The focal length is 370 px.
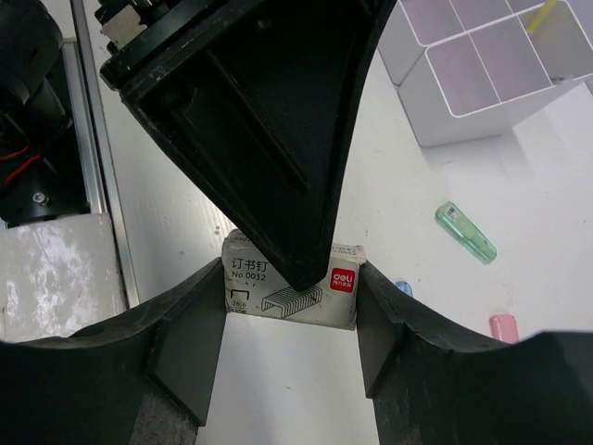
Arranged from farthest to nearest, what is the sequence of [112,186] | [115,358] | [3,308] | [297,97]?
[112,186] > [3,308] > [297,97] > [115,358]

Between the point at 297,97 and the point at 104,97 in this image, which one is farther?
the point at 104,97

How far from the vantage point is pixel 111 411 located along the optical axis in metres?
0.06

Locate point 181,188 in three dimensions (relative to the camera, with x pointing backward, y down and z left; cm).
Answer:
(-37.0, -3.2, 12.6)

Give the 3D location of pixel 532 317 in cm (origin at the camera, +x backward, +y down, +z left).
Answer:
(-41.6, 11.3, -26.3)

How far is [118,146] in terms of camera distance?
36.9 centimetres

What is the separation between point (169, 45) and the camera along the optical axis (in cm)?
8.4

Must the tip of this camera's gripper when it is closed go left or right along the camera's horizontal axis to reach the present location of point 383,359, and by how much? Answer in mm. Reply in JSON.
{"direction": "right", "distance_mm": 25}

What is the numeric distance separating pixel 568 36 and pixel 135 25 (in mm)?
481

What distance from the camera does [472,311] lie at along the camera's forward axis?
1.314 ft

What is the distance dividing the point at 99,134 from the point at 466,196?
423mm

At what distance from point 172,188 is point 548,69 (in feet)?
1.47

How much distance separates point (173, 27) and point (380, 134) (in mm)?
392

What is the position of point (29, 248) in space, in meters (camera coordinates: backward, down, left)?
(-0.316, 0.026, 0.242)

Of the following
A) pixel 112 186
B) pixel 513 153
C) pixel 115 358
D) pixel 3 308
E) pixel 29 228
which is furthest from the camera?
pixel 513 153

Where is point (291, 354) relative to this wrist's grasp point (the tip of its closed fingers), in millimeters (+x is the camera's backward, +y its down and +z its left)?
(-194, 108, 7)

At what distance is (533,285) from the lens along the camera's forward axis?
43.1cm

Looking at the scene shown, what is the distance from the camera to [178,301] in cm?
9.6

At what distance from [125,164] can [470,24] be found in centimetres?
44.5

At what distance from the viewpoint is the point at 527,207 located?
0.47 metres

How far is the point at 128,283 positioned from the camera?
33.1 cm

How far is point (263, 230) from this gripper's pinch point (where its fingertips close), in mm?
39

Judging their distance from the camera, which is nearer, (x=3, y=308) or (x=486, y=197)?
(x=3, y=308)

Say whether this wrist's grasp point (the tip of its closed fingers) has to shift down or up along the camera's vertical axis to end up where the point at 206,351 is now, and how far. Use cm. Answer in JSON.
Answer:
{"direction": "down", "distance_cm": 2.2}

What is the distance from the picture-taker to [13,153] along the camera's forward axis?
13.13 inches

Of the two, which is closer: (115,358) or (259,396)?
(115,358)

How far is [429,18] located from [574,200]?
0.31m
